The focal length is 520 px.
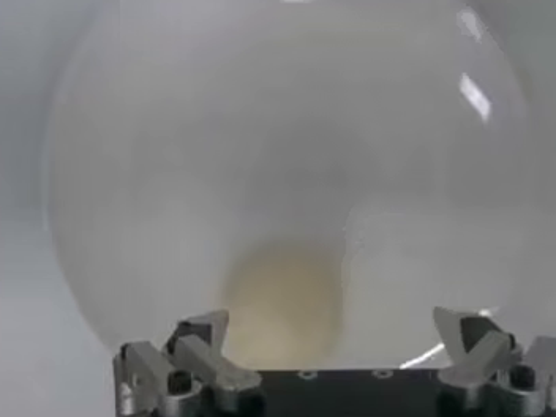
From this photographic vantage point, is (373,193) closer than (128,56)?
No

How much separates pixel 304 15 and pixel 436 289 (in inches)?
8.27

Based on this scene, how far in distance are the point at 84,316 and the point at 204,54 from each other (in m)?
0.181

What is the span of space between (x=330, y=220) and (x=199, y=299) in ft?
0.333

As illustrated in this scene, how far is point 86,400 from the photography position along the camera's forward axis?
343 millimetres

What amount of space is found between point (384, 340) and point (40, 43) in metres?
0.296

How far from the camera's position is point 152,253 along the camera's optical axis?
0.338 m

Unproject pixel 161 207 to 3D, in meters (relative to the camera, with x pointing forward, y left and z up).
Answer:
(0.337, 0.073, 0.001)

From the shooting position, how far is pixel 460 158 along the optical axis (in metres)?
0.361

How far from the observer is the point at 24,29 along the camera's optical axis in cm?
32.0

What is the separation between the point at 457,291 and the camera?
370mm

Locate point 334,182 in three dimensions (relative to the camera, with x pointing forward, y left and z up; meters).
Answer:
(0.352, -0.038, 0.018)

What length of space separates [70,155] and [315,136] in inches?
6.01

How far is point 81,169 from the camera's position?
0.322 m

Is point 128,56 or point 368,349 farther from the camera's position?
point 368,349

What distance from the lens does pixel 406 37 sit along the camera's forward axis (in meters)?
0.342

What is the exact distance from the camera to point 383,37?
1.121 ft

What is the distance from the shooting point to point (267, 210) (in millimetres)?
347

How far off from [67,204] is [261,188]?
11.9 cm

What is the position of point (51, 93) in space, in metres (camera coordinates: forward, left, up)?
(0.325, 0.138, 0.070)

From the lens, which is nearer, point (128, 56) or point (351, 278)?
point (128, 56)
